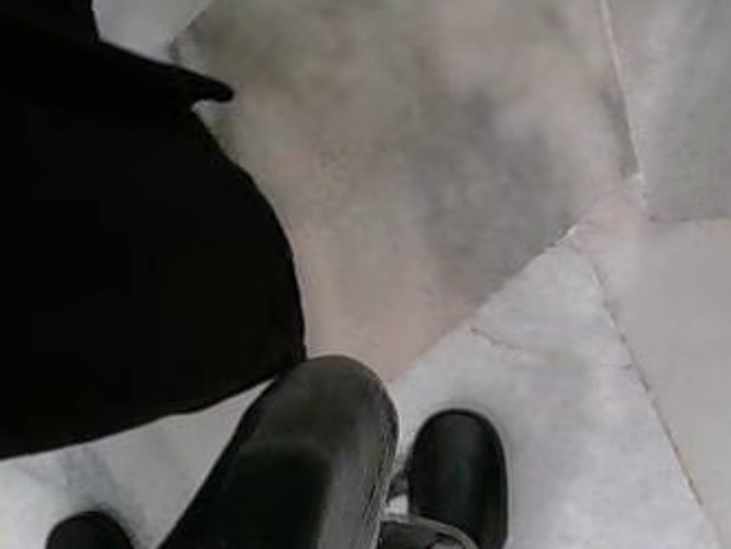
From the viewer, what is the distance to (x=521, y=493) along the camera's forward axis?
0.603 meters

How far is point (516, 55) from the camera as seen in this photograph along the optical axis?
24.01 inches

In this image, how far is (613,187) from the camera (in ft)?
1.966

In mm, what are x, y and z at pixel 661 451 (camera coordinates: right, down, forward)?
(203, 121, 586)

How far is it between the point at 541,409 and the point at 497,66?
23.7cm

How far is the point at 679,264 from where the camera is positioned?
58.4 cm

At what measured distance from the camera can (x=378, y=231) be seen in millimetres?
633

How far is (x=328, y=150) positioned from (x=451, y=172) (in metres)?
0.088

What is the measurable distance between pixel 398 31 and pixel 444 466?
301 millimetres

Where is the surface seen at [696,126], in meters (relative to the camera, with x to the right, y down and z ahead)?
(0.222, -0.099, 0.584)

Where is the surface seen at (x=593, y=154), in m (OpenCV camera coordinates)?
(0.156, -0.082, 0.603)

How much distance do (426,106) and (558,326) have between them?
0.583 ft

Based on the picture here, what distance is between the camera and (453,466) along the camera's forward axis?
1.952ft

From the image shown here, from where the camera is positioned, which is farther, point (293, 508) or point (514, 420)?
point (514, 420)

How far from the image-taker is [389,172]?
2.073ft

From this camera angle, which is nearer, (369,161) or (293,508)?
(293,508)

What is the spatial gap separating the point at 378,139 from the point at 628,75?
17.6 cm

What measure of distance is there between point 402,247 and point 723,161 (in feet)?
0.740

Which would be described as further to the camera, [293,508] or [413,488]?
[413,488]

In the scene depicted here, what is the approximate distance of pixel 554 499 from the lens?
23.41 inches

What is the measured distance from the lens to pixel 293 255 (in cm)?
64.4
